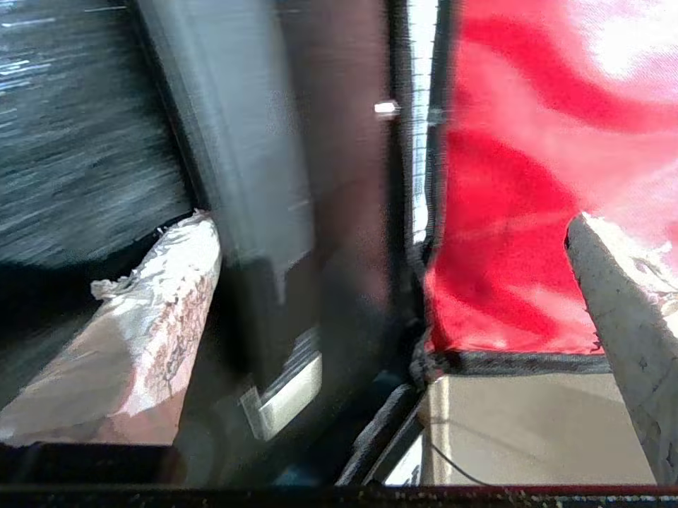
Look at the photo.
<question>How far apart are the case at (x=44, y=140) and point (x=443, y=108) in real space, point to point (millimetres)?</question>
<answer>~140 millimeters.</answer>
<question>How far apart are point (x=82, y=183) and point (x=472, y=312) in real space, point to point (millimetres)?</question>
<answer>~181 millimeters.</answer>
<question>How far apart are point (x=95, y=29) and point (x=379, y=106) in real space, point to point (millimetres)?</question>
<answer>~91 millimeters.</answer>
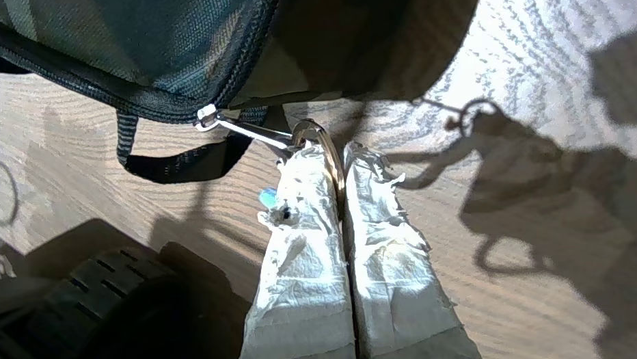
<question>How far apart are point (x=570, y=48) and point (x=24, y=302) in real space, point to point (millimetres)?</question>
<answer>~437 millimeters.</answer>
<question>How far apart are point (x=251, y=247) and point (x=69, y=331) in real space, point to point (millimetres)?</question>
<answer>~154 millimeters.</answer>
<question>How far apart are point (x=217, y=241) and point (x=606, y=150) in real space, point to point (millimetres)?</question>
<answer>~304 millimeters.</answer>
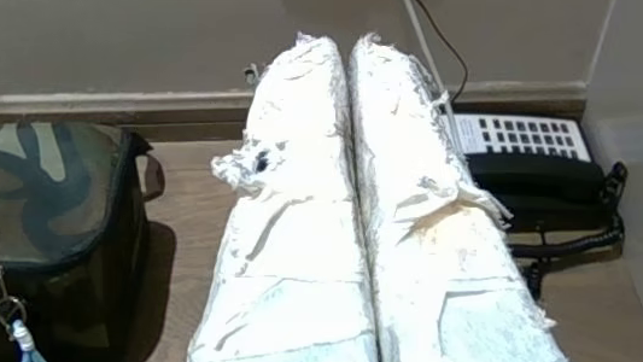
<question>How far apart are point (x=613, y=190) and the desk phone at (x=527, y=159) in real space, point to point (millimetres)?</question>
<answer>~99 millimeters.</answer>
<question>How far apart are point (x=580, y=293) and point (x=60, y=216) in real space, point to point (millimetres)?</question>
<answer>~557 millimeters.</answer>
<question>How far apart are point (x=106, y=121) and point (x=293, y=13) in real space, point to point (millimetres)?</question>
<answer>~290 millimeters.</answer>
